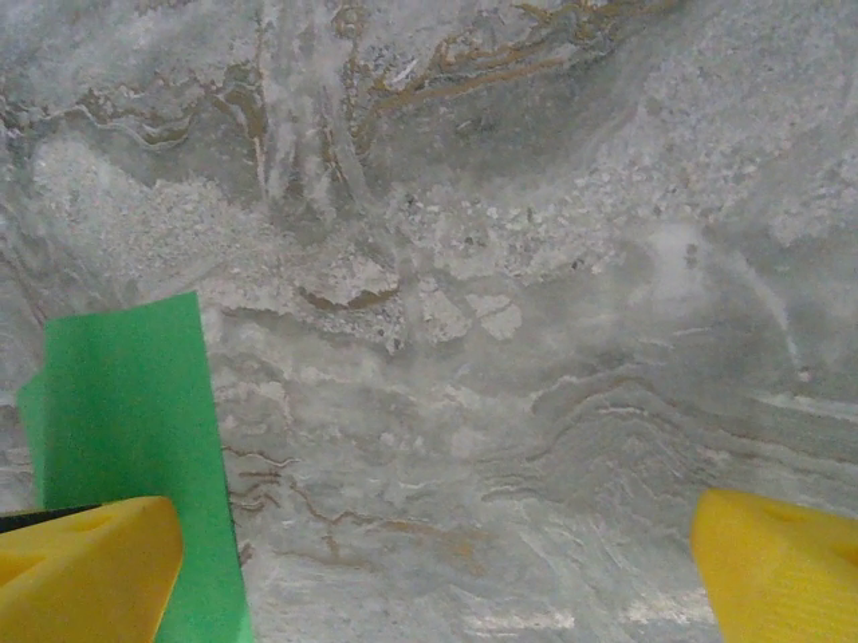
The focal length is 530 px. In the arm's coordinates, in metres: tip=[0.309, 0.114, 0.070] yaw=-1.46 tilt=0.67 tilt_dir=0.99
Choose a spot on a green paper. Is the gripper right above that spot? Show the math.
Green paper: at (117, 409)
Where the gripper would land: (542, 446)
Error right in the image ≈ -0.199 m
Error up in the image ≈ -0.007 m (measured parallel to the ground, though from here the point appears above the landing spot)
Image right, in the arm's axes = (cos(yaw), sin(yaw)) = (cos(-1.46), sin(-1.46)) = (0.111, -0.994)
Image up, in the arm's axes = (-sin(yaw), cos(yaw)) = (0.994, 0.111)
Move = error right * image right + error up * image up = -0.199 * (0.111, -0.994) + (-0.007) * (0.994, 0.111) = (-0.029, 0.197) m
New position = tip + move = (0.309, 0.114) + (-0.029, 0.197) = (0.280, 0.311) m
Distance to move = sqrt((-0.029)^2 + 0.197^2) = 0.199 m
Lined up (within 0.02 m)? 0.199 >= 0.02, so no
